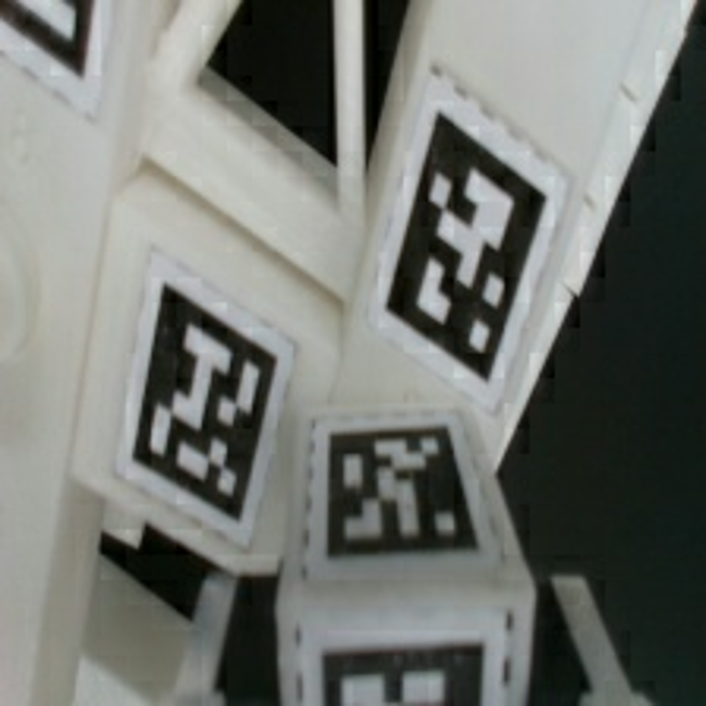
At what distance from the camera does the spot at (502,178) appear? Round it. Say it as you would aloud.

nine centimetres

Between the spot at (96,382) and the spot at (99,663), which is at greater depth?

the spot at (99,663)

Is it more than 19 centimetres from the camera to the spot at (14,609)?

no

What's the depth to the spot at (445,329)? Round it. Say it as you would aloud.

nine centimetres

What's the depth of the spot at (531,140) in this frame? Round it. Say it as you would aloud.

eight centimetres

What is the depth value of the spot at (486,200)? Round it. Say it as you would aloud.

nine centimetres

